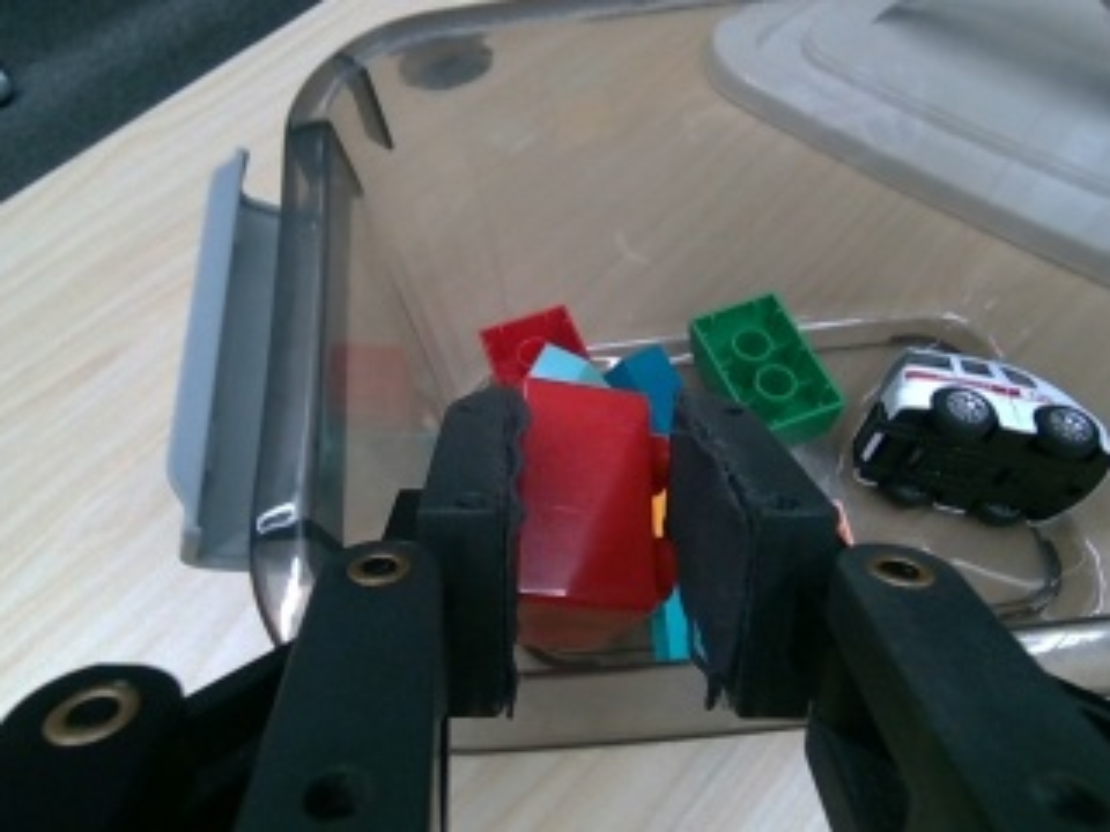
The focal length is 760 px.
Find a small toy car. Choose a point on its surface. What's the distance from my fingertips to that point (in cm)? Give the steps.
Where the fingertips would meet: pixel (594, 466), depth ≈ 11.4 cm
Small toy car: pixel (976, 442), depth ≈ 21.3 cm
Ahead = object depth - fingertip depth = 21.3 - 11.4 = 9.9 cm
Right of the fingertips ≈ 11.7 cm
Down from the fingertips ≈ 0.0 cm
Total distance = √(ahead² + right² + down²) = √(9.9² + 11.7² + 0.0²) = 15.3 cm
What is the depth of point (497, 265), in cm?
25.7
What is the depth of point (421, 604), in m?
0.068
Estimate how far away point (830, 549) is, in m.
0.078
